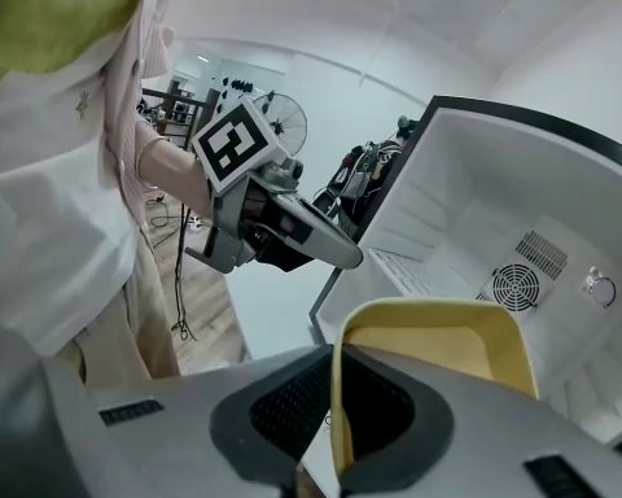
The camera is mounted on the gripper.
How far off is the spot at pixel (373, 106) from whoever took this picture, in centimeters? 195.2
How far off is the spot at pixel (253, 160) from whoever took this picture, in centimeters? 15.2
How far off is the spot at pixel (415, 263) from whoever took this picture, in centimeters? 36.0
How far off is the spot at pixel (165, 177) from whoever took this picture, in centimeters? 16.8
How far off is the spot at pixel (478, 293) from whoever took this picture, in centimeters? 28.2
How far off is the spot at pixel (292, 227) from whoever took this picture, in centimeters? 18.1
